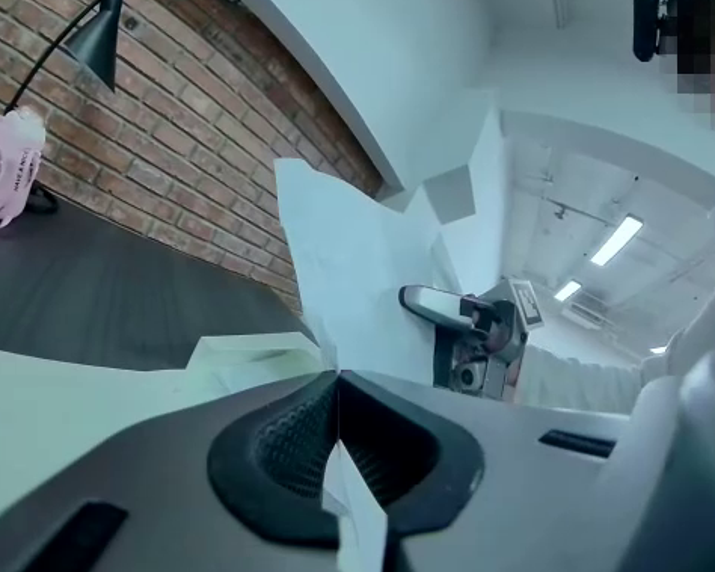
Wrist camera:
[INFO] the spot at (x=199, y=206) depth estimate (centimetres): 53
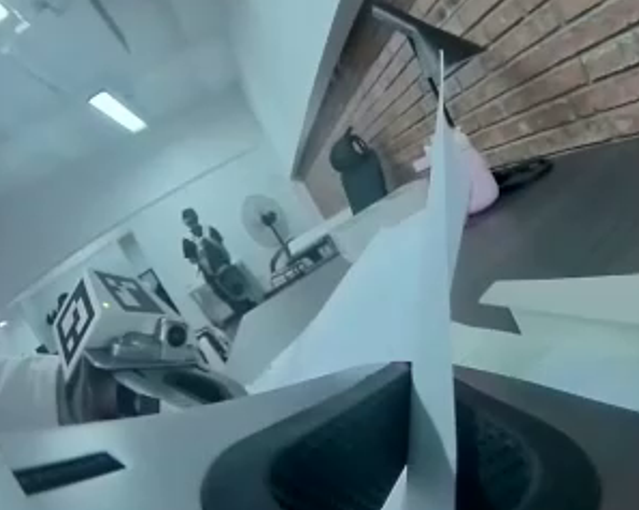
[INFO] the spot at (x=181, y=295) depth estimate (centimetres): 501
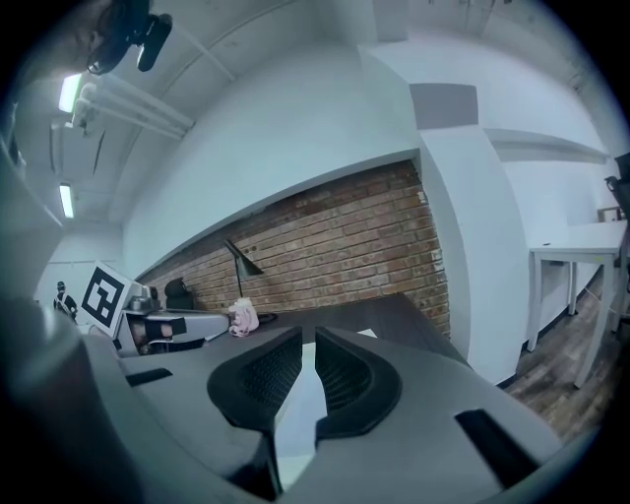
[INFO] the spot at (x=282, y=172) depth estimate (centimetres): 74
